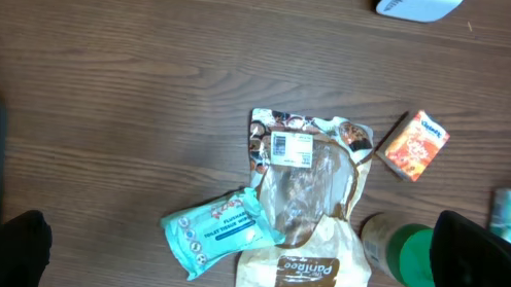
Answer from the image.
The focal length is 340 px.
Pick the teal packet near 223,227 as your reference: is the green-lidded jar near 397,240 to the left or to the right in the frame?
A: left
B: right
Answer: B
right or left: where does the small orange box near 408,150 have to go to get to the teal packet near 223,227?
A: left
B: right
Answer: A
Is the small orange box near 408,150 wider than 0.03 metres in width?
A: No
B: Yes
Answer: B
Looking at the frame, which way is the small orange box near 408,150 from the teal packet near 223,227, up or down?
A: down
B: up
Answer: B
